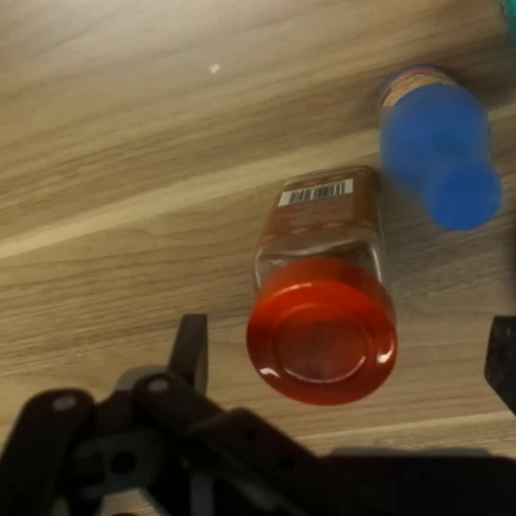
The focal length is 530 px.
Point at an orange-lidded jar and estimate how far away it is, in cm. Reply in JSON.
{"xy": [322, 341], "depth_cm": 14.9}
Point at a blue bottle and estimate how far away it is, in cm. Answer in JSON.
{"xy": [434, 138], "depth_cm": 14.4}
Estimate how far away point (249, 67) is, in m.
0.223
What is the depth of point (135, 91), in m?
0.237
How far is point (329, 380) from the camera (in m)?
0.154
